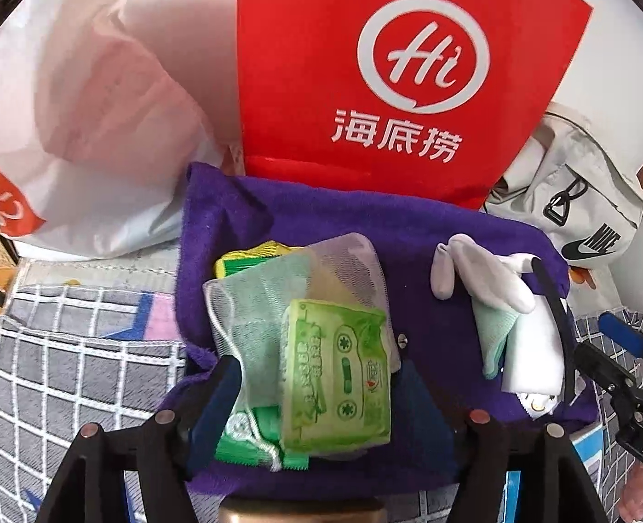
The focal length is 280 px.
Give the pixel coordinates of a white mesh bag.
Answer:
[253, 308]

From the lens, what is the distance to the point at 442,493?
0.14m

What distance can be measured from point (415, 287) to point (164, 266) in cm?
20.3

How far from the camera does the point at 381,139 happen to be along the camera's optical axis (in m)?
0.19

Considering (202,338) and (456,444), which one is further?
(202,338)

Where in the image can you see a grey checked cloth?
(74, 373)

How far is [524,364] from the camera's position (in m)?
0.16

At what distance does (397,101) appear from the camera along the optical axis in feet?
0.53

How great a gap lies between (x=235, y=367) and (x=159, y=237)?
14.0cm

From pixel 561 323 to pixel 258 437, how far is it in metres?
0.23

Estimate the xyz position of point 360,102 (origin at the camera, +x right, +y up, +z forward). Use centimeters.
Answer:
(2.5, 10.5, 16.4)

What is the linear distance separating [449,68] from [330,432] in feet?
0.70

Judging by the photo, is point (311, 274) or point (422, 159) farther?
point (422, 159)

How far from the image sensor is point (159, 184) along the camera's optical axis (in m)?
0.16

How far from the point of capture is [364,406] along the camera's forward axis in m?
0.12

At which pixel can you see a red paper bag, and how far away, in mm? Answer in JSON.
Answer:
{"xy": [396, 83], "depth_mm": 149}

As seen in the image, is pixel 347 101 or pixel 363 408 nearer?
pixel 363 408

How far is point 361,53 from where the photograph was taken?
0.13 metres

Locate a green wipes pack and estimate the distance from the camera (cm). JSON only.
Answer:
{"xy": [341, 377], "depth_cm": 12.1}

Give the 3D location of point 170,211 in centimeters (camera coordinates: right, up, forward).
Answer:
(-10.9, 3.8, 18.3)

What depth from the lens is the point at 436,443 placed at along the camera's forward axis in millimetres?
67

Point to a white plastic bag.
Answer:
[74, 129]

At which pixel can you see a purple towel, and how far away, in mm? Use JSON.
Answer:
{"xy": [327, 216], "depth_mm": 228}
